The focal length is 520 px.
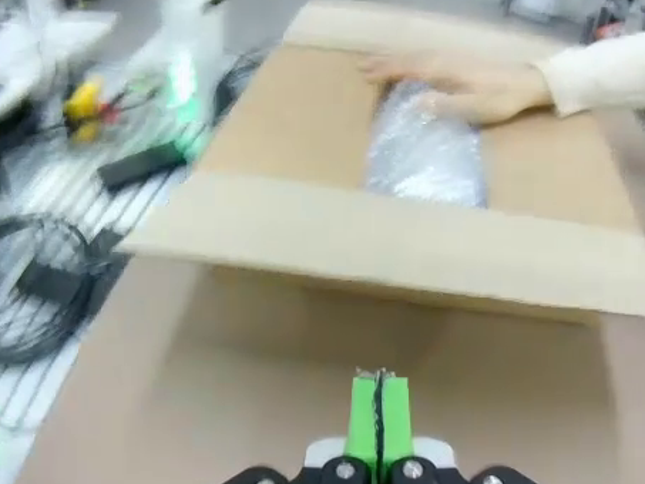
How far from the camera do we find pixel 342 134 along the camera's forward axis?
0.419 meters

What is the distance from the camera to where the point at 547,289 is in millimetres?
259

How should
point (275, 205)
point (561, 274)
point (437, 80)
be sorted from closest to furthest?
point (561, 274), point (275, 205), point (437, 80)

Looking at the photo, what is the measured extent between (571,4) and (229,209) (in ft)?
15.007

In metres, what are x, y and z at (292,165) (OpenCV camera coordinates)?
(-0.023, -0.057, 0.387)

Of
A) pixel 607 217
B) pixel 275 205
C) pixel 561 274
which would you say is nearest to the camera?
pixel 561 274

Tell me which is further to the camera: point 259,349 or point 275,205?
point 259,349

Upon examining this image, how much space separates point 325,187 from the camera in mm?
358

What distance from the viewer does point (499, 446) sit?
1.109ft

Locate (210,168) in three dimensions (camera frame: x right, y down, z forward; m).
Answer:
(-0.084, -0.055, 0.379)

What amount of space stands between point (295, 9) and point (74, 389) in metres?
3.385

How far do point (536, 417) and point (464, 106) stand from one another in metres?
0.273

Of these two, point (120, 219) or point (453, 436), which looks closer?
point (453, 436)

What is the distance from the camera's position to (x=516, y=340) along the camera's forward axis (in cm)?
40.6

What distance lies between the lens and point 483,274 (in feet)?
0.875

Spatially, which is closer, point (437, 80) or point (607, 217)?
point (607, 217)

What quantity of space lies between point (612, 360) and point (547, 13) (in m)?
4.074

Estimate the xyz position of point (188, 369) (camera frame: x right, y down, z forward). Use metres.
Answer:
(-0.103, 0.096, 0.378)

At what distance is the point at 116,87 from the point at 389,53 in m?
0.679

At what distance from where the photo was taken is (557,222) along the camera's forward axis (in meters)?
0.345

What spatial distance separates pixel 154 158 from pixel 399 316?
52.7 cm

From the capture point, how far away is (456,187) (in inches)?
14.86

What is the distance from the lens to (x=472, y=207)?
0.357 meters
